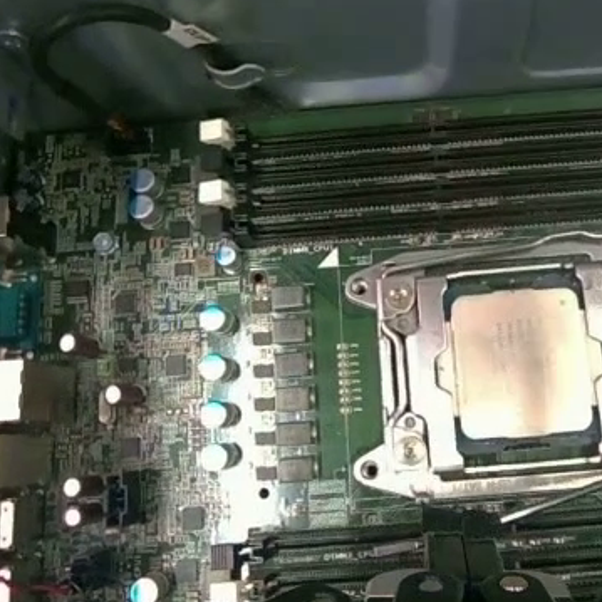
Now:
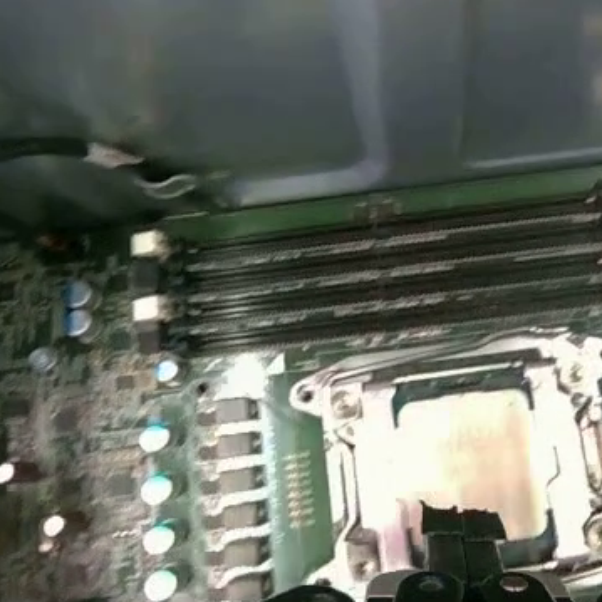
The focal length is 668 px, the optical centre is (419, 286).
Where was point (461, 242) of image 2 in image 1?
[518, 148]
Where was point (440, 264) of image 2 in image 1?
[495, 169]
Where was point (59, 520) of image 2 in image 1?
[117, 391]
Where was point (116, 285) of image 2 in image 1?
[179, 177]
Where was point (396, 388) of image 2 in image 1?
[447, 284]
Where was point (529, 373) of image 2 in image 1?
[580, 274]
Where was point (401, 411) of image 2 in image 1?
[452, 306]
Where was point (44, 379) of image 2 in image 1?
[106, 262]
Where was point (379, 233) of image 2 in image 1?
[437, 137]
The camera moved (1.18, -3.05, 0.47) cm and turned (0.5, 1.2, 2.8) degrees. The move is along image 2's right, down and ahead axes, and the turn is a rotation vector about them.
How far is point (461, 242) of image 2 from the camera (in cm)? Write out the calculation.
Same point in image 1: (518, 148)
Lens distortion: small
Corrected for the turn = (518, 148) rotated by (-0.5, -1.2, -2.8) degrees = (497, 150)
Disparity in y = 150 − 242 = -92 px
Pixels from centre = 150 − 286 = -136 px
Depth = (focal length × move down − pixels from centre × move ahead) ÷ disparity = (668 × (-3.05) − (-136) × 0.47) ÷ (-92) = (-2037.4 − (-63.92)) ÷ (-92) = -1973.48 ÷ (-92) = 21.5 cm
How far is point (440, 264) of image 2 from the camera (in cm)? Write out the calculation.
Same point in image 1: (495, 169)
Lens distortion: small
Corrected for the turn = (495, 169) rotated by (-0.5, -1.2, -2.8) degrees = (475, 172)
Disparity in y = 172 − 264 = -92 px
Pixels from centre = 172 − 286 = -114 px
Depth = (focal length × move down − pixels from centre × move ahead) ÷ disparity = (668 × (-3.05) − (-114) × 0.47) ÷ (-92) = (-2037.4 − (-53.58)) ÷ (-92) = -1983.82 ÷ (-92) = 21.6 cm
